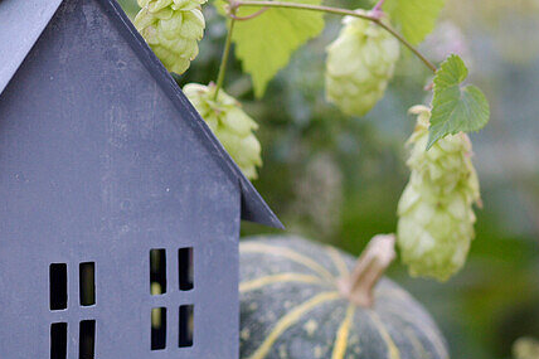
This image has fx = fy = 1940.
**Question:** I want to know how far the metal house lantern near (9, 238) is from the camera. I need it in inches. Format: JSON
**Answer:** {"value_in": 20.0}

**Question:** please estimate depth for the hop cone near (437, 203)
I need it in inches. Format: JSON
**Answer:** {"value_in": 21.1}

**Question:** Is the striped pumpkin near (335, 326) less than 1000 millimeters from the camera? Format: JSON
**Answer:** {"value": true}

